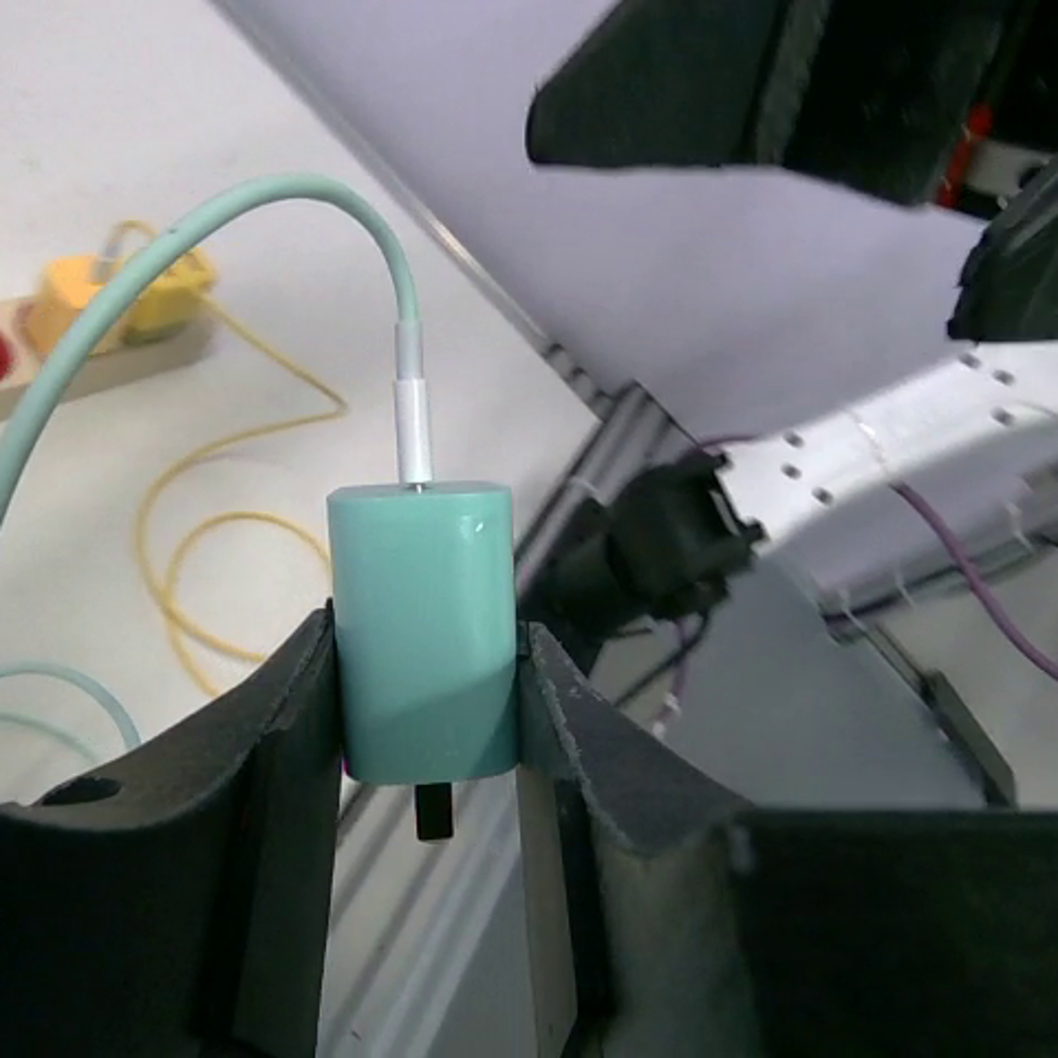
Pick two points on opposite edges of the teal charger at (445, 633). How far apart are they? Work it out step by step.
True span ~ 2.7 cm
Opposite edges: (335, 638), (513, 631)
Span in pixels = sqrt((513 - 335)**2 + (638 - 631)**2) = 178 px
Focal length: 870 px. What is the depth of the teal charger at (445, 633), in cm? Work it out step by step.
Depth = focal length * true span / span in pixels = 870 * 2.7 / 178 = 13.2 cm
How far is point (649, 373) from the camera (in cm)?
80.1
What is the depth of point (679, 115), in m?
0.171
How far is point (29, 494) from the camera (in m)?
0.406
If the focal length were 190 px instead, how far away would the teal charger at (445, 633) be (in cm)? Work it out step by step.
Depth = focal length * true span / span in pixels = 190 * 2.7 / 178 = 2.9 cm
